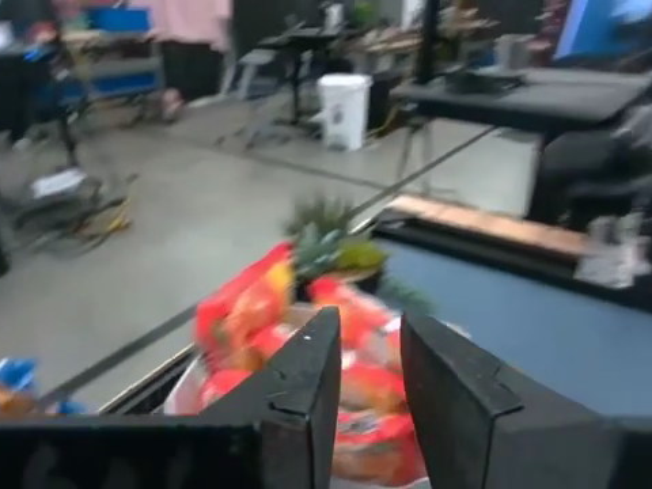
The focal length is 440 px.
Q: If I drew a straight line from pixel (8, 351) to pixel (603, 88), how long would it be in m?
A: 2.13 metres
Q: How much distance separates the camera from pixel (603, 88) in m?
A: 1.00 metres
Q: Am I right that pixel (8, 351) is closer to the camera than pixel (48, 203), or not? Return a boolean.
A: True
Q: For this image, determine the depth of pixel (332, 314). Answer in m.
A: 0.10 metres
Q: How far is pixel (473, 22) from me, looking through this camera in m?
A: 4.16 metres
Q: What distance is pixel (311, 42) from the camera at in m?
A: 4.06 metres
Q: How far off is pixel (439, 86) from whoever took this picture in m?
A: 1.06 metres
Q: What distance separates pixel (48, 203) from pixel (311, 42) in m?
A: 2.61 metres
